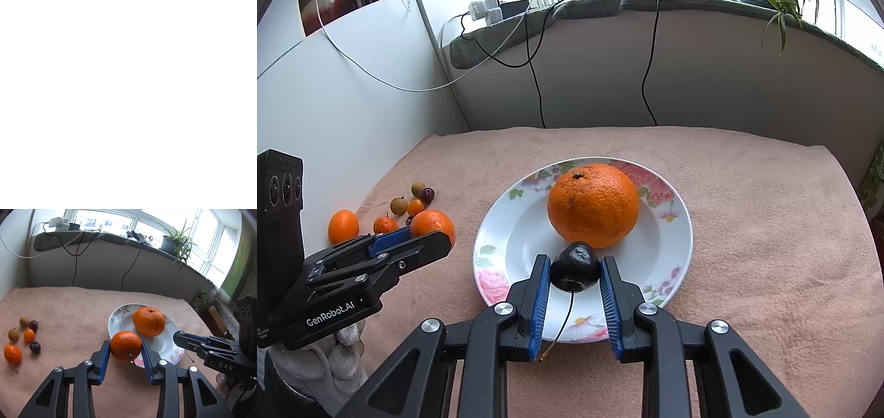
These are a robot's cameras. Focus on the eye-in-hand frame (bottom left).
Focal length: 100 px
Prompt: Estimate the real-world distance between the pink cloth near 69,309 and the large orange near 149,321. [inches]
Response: 8 inches

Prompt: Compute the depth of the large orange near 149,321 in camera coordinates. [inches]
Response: 8 inches

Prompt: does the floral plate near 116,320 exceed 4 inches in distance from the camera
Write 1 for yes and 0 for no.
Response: 1

